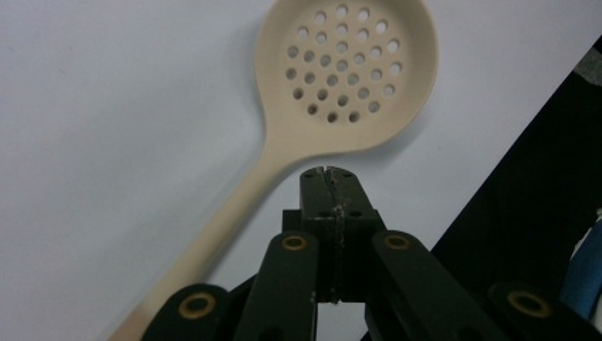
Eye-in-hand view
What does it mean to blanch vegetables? Boil them briefly, then cool them in ice water.
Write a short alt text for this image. A black gripper in front of a beige slotted spoon on a white surface.
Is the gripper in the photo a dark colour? Yes, the gripper is black.
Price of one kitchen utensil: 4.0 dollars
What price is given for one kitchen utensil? 4.0 dollars
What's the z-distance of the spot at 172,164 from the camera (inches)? Roughly 7.0 in
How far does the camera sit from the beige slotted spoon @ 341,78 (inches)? Roughly 7.3 in
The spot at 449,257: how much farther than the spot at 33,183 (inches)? Roughly 1.2 in
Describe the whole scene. A beige slotted spoon with round holes lies on a plain white surface. A black gripper reaches in from the bottom of the view. On the right, past the edge of the white surface, there is a dark area with part of something blue.
